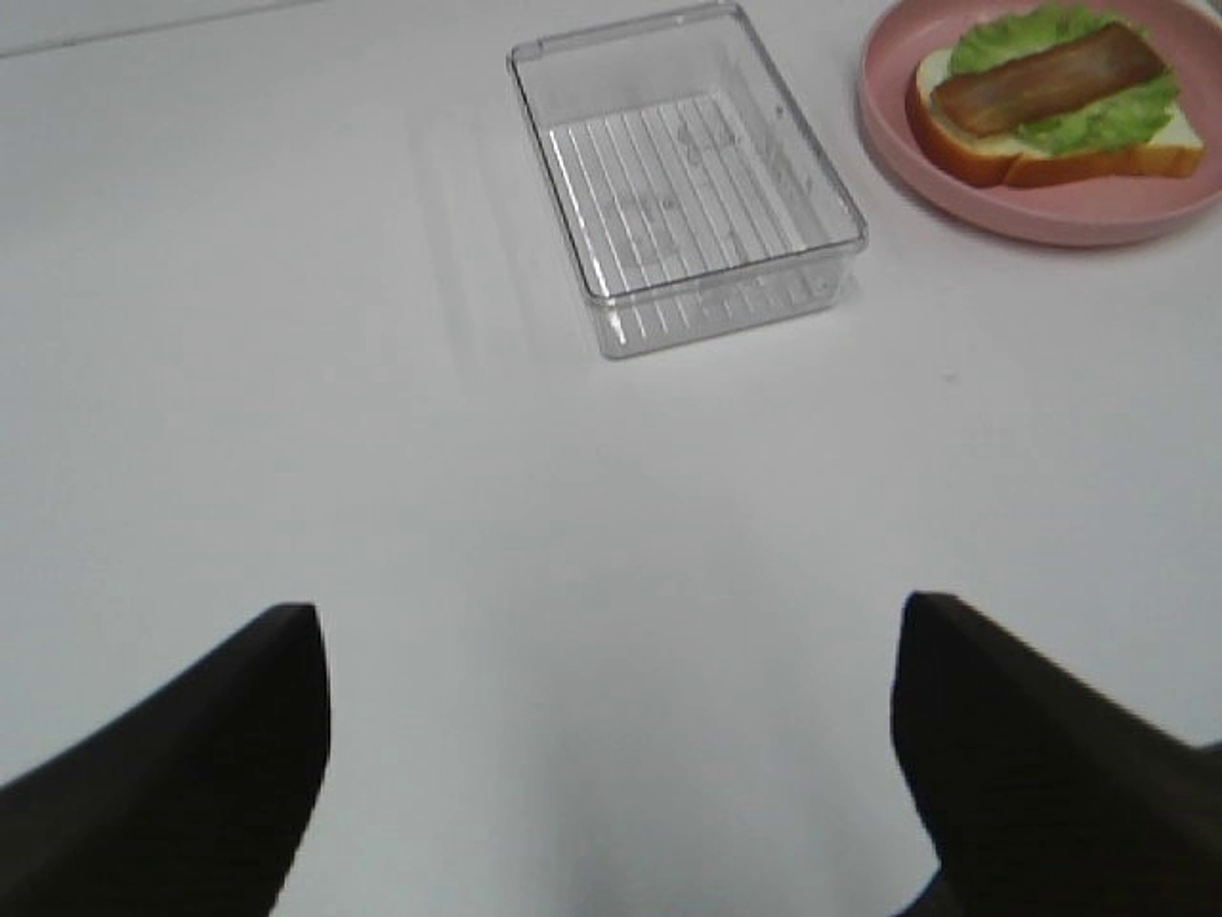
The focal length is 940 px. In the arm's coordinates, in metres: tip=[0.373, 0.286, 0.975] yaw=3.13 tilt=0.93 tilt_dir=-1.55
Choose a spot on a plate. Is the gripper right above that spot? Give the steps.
Plate: at (1033, 211)
Spot straight below the gripper: (619, 887)
Offset right in the image ≈ 0.204 m
Offset up in the image ≈ 0.295 m
Image right, in the arm's axes = (cos(yaw), sin(yaw)) = (cos(3.13), sin(3.13)) = (-1.000, 0.012)
Image up, in the arm's axes = (-sin(yaw), cos(yaw)) = (-0.012, -1.000)
Move = offset right × image right + offset up × image up = 0.204 × (-1.000, 0.012) + 0.295 × (-0.012, -1.000) = (-0.208, -0.293) m
Target = tip + move = (0.373, 0.286) + (-0.208, -0.293) = (0.165, -0.007) m
Length of the move = √((-0.208)² + (-0.293)²) = 0.359 m
Lined up (within 0.02 m)? 0.359 ≥ 0.02, so no
